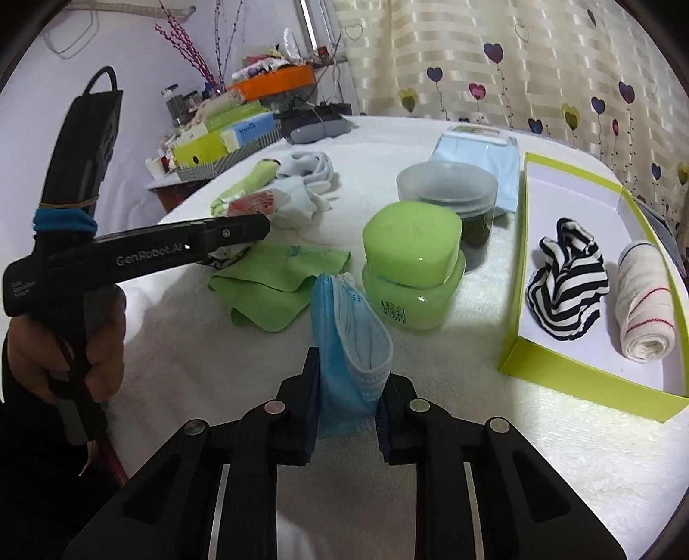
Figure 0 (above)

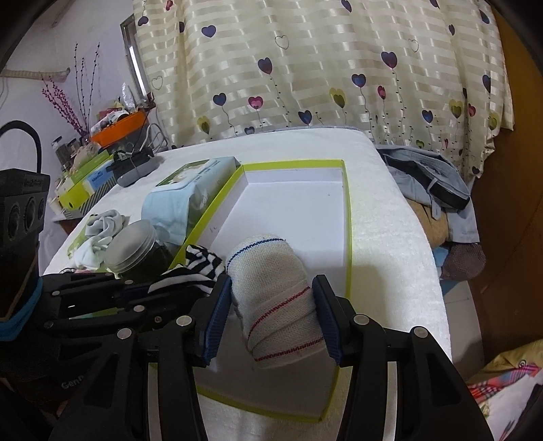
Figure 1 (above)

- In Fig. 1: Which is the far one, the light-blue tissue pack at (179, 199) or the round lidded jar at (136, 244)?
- the light-blue tissue pack
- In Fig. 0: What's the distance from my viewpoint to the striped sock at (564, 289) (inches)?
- 4.1 inches
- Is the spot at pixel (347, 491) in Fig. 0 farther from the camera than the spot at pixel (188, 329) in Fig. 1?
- yes
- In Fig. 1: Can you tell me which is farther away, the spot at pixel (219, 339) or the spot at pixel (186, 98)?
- the spot at pixel (186, 98)
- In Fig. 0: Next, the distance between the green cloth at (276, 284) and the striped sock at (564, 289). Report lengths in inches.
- 7.4 inches
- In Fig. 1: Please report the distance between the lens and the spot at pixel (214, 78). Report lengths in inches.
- 21.7 inches
